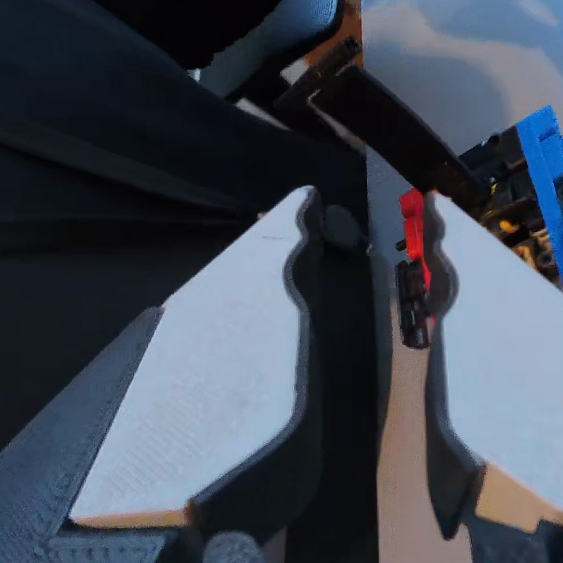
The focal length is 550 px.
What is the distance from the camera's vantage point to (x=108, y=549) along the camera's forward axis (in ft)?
0.216

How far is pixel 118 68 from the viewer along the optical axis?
0.335m

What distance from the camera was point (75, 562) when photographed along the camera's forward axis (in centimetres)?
6.5

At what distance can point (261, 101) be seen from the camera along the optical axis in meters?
0.600

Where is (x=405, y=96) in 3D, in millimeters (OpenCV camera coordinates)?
(90, -131, 375)

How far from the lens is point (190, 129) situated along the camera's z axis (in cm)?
34.2

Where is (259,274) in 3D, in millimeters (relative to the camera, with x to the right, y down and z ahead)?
(-3, -2, 105)

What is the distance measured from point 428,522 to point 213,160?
0.235 m

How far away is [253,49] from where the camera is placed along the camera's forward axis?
571 millimetres

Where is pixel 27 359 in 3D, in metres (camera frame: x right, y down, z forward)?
(-0.101, 0.031, 0.251)

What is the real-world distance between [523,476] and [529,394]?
0.54 inches

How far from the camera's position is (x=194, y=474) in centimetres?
7.2

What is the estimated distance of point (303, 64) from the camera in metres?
1.101

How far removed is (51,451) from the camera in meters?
0.077
